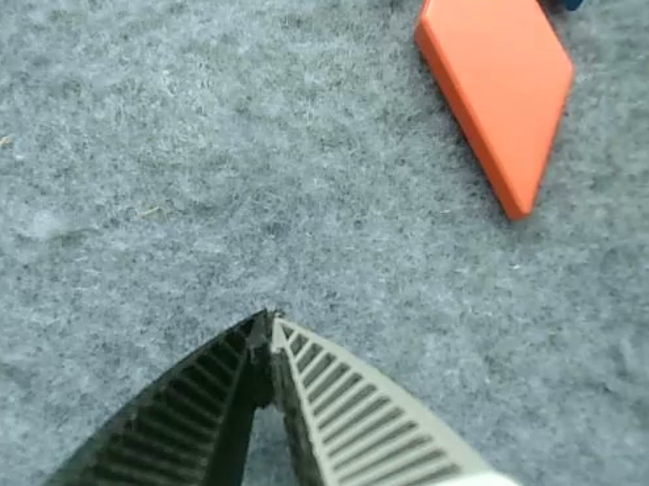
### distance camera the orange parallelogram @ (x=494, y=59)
Roughly 12.8 cm.

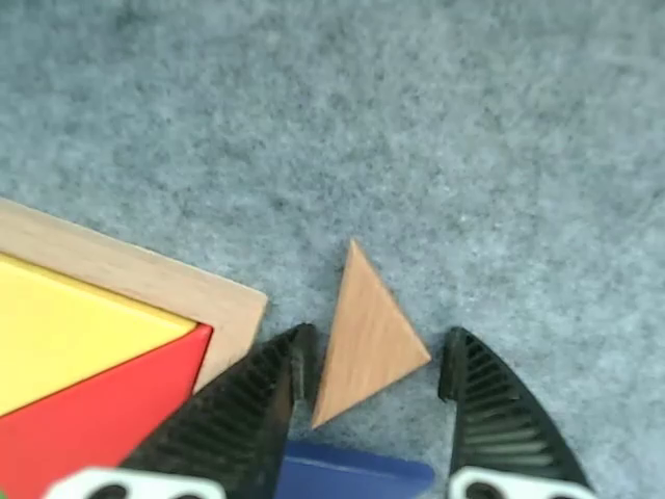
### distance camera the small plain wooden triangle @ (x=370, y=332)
Roughly 11.1 cm.

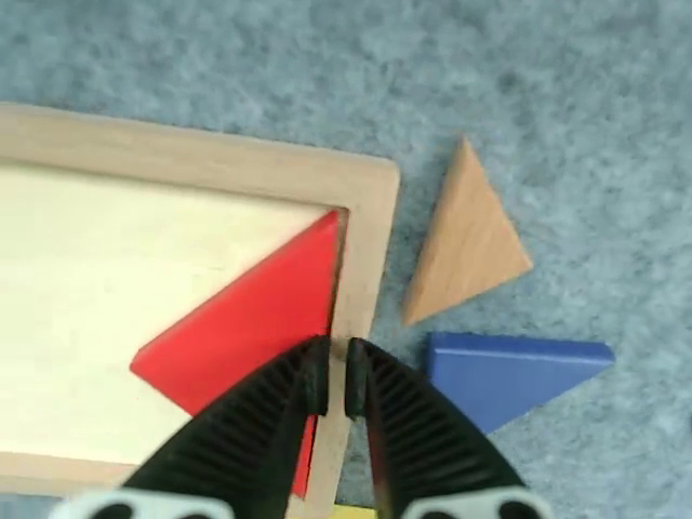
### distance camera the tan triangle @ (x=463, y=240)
Roughly 10.7 cm.

